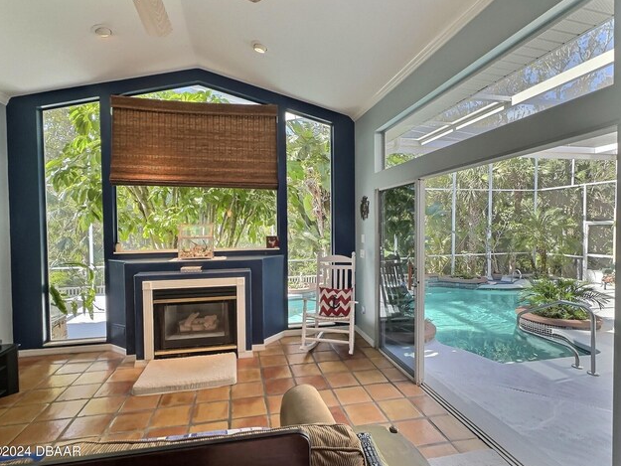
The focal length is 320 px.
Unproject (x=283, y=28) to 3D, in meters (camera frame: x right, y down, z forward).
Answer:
(-0.22, -1.71, 2.70)

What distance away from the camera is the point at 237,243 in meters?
4.22

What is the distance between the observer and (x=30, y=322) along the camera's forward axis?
11.9 feet

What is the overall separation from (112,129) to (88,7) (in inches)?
57.9

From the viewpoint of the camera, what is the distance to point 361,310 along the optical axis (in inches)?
167

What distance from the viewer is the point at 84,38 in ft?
9.33

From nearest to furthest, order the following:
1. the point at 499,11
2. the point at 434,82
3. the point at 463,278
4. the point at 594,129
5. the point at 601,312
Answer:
the point at 594,129 → the point at 499,11 → the point at 434,82 → the point at 601,312 → the point at 463,278

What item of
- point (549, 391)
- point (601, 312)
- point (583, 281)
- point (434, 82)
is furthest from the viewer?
point (583, 281)

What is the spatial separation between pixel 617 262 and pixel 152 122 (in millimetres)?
4225

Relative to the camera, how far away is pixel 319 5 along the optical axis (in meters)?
2.33

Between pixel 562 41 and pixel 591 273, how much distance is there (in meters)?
4.31

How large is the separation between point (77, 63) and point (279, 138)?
221cm

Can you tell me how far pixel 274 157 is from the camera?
4111mm

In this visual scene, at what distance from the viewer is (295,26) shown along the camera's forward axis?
104 inches

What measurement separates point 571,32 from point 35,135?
4.86 m

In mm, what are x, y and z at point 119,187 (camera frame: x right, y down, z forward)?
(-2325, -556, 3918)

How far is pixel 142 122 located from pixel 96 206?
113 centimetres

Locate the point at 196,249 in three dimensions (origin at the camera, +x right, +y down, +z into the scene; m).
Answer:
(-1.36, 0.20, 3.82)

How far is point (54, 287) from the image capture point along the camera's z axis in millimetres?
3759

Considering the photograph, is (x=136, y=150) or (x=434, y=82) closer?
(x=434, y=82)

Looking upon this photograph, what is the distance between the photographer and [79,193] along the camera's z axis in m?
3.81

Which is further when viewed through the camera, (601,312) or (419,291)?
(601,312)

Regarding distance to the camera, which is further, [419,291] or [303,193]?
[303,193]
